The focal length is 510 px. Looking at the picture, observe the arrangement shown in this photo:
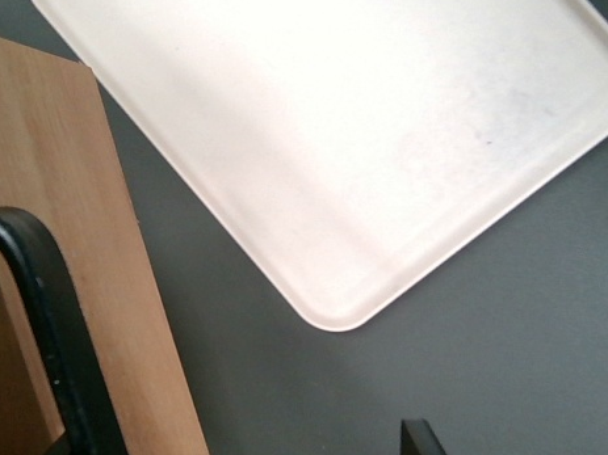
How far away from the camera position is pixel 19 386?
146 mm

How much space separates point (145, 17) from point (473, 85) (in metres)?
0.245

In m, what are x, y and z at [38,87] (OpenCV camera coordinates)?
(-0.106, -0.056, 0.200)

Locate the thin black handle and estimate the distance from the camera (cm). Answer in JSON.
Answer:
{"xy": [62, 333], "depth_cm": 11.3}

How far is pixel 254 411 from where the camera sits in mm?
415

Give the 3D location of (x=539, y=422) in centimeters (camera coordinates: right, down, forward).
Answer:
(17.0, 14.2, 36.6)

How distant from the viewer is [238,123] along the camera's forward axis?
0.381 m

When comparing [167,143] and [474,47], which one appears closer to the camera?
[474,47]

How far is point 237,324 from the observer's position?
0.407m

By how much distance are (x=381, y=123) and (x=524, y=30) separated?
0.341 feet

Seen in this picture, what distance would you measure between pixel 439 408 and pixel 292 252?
163mm

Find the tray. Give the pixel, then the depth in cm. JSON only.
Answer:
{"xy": [351, 98], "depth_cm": 36.1}

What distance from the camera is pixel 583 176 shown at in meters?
0.338

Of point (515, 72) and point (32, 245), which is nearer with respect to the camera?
point (32, 245)

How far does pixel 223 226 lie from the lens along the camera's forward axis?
1.302 ft

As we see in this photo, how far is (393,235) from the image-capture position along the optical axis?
36.8cm

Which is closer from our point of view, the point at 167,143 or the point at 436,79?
the point at 436,79

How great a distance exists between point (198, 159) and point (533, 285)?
0.259 metres

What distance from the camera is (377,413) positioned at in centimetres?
39.2
